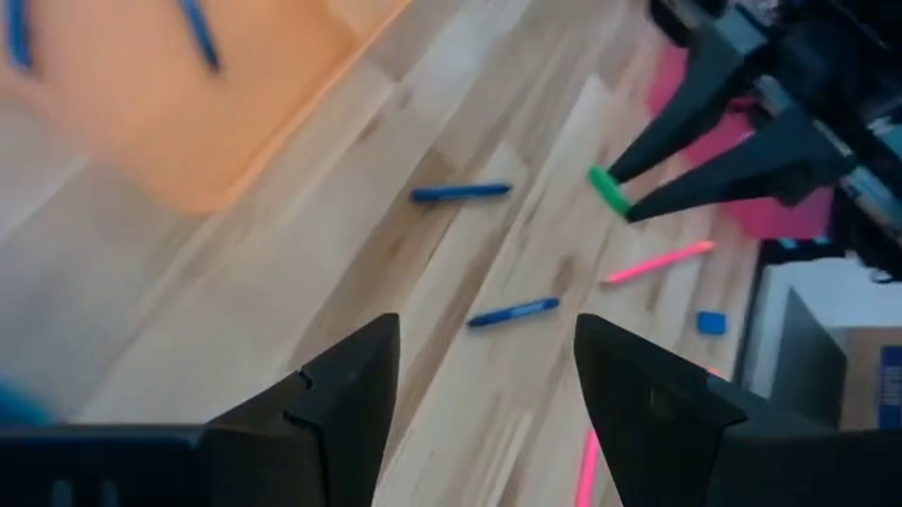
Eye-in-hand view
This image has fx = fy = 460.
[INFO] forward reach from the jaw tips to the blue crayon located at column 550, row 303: 9 in
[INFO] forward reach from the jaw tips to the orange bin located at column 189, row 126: 6 in
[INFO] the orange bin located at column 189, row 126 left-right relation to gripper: Left
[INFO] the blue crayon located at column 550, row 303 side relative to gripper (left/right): Right
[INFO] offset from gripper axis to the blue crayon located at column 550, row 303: Right: 3 in; down: 4 in
